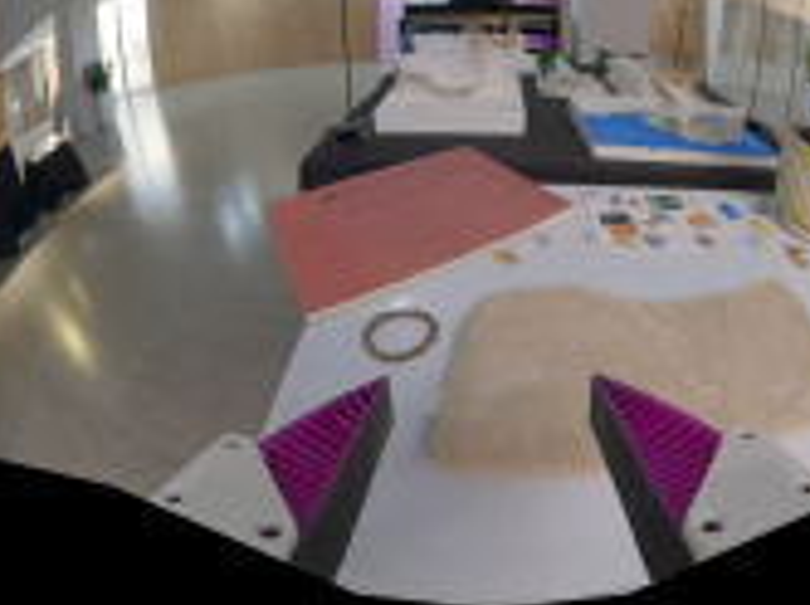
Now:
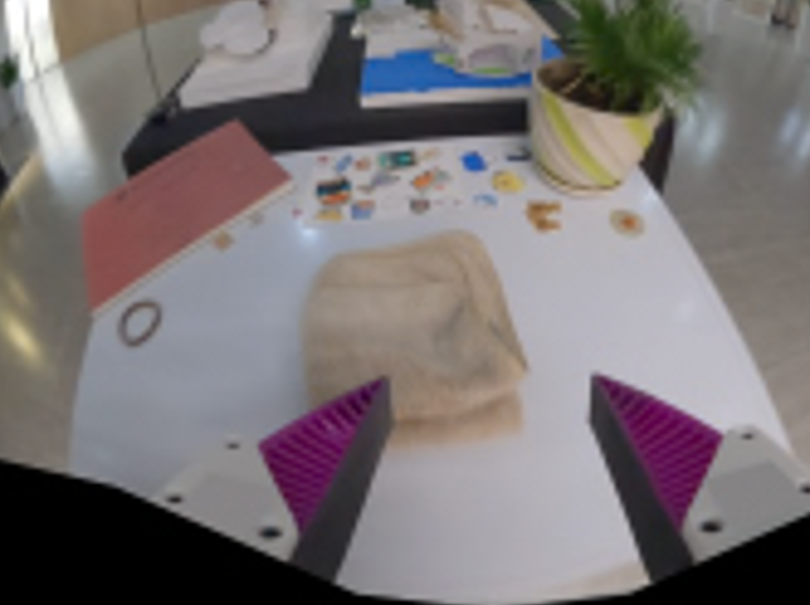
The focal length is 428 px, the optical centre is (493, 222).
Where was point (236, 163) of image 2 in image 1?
[493, 185]
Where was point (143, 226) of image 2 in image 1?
[381, 230]
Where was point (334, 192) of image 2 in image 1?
[619, 223]
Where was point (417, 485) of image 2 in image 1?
hidden
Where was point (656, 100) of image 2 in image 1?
out of view
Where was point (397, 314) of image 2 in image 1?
[742, 326]
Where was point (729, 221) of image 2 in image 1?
out of view
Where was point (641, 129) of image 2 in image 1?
out of view
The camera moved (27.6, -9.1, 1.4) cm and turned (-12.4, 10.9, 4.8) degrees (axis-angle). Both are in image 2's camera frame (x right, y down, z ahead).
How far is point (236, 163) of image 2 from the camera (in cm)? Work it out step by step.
Match in image 1: (493, 185)
Lens distortion: too large to triangulate
Depth: about 58.0 cm
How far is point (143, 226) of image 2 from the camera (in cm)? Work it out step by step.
Match in image 1: (381, 230)
Lens distortion: too large to triangulate
Depth: about 46.9 cm
